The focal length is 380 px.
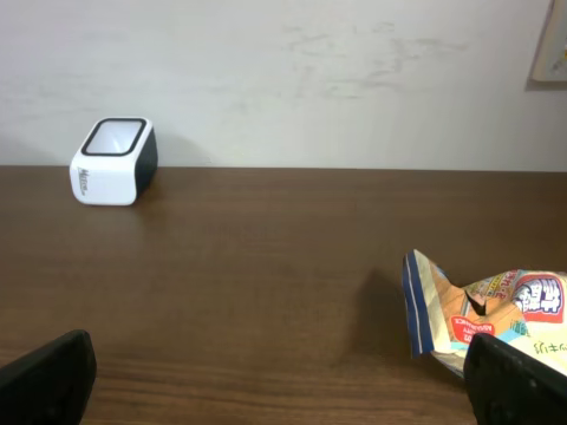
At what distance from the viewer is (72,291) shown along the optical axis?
14.61 inches

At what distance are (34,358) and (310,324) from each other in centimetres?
27.8

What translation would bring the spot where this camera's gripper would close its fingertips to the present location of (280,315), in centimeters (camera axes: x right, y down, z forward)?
(-0.1, 5.8, 24.7)

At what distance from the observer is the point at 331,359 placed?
30.1 centimetres

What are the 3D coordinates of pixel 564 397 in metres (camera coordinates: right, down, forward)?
(0.047, 0.031, 0.065)

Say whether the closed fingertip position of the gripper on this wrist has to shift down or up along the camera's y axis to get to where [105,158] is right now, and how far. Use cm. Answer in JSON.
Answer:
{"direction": "up", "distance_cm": 10.5}

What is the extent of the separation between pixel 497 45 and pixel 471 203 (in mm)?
232

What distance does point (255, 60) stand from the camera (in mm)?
564

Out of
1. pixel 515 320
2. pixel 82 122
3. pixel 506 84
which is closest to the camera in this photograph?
pixel 515 320

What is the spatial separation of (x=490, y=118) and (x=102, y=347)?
0.61 meters

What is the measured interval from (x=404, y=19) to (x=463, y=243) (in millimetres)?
321

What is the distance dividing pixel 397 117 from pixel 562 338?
401mm

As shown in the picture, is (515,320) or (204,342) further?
(204,342)

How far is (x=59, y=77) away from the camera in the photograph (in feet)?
1.91

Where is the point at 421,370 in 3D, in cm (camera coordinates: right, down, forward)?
(10.5, 12.0, 29.3)

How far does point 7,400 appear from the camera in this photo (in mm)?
65

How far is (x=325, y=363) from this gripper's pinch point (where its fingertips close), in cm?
22.2

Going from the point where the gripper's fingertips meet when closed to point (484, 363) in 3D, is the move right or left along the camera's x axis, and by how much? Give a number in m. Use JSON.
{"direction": "right", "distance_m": 0.047}

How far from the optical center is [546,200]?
537mm

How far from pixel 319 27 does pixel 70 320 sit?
1.564 feet

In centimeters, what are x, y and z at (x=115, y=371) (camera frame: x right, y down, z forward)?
(-13.0, 12.2, 29.1)

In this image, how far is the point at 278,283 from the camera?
38.0 centimetres

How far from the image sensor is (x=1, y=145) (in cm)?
63.7

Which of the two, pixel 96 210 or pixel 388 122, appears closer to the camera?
pixel 96 210

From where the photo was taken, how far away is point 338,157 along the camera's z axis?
63.3 centimetres

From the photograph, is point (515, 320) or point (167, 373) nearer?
point (515, 320)

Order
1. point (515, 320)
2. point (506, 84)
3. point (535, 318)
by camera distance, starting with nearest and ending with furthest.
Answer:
1. point (515, 320)
2. point (535, 318)
3. point (506, 84)
